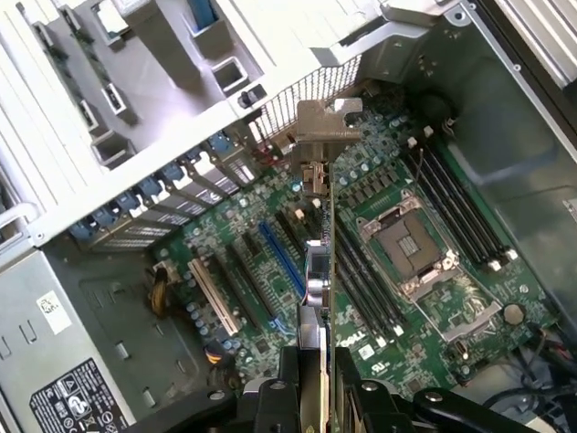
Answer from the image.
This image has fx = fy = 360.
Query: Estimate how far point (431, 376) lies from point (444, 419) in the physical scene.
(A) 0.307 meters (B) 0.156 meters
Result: A
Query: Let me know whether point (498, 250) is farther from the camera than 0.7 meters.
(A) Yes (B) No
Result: B
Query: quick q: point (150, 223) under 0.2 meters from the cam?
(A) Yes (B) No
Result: B
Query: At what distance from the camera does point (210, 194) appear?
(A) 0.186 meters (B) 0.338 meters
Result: B
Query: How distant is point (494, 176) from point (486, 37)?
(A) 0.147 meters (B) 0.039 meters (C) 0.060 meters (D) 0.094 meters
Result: A
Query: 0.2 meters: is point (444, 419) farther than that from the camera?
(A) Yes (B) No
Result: B
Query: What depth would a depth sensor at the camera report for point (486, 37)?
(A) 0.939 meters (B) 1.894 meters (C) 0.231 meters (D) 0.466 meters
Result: C
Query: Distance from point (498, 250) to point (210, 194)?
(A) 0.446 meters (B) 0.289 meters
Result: B
